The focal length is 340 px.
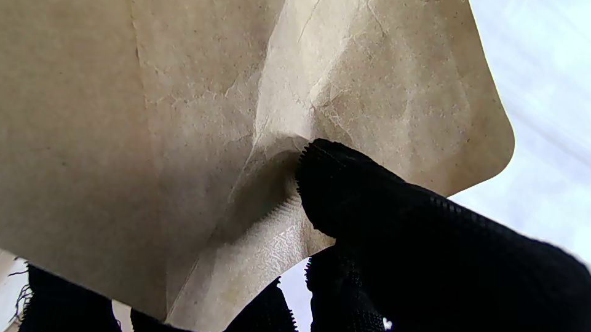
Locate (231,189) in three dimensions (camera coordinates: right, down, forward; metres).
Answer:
(-0.017, 0.006, 0.088)

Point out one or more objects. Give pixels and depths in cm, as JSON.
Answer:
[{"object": "envelope", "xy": [163, 86], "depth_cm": 7.7}]

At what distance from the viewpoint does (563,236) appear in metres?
0.618

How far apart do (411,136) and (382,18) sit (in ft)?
0.162

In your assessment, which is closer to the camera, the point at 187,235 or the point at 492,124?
the point at 187,235

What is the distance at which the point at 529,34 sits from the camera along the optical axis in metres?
0.737

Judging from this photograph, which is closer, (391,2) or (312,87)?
(312,87)

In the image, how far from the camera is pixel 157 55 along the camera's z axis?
7.6 cm

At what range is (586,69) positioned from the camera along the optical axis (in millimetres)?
751

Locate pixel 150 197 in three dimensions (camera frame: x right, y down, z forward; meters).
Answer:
(-0.034, 0.007, 0.075)

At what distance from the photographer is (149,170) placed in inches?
2.94

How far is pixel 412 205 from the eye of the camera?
63mm

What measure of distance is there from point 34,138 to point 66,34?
0.023 metres

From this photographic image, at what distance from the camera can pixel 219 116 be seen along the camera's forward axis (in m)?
0.085

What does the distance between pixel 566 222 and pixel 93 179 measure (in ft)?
2.494

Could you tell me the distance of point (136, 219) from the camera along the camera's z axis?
73 mm

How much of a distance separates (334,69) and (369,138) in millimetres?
30

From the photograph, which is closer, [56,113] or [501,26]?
[56,113]
